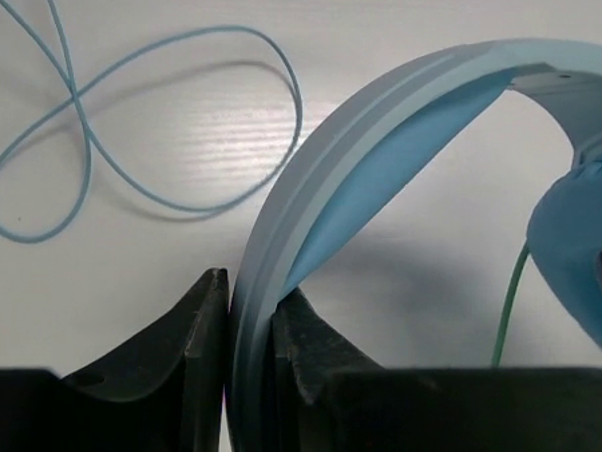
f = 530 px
- Work out how far the point at column 312, row 324 is from the camera's viewpoint. (in centimeters)
- approximately 10.1 centimeters
- Where along the depth axis is the wide blue headband at column 373, row 123, counting from the camera, in centimeters?
- approximately 11.3 centimeters
- which is nearer, the point at column 550, row 30 or the headphones at column 400, row 110
- the headphones at column 400, row 110
- Depth to the point at column 419, row 127, please. (in centimeters)
- approximately 12.3 centimeters
- How much distance lies between the wide blue headband at column 373, row 123 and the headphones at column 400, row 110, point to point, in centimeters?
- approximately 0.7 centimeters
- Can you tell if the point at column 570, row 12 is closer to the camera than the point at column 410, row 313?
- no
- Judge whether the point at column 52, row 163 lies more than 12 centimeters away from the camera.
- yes
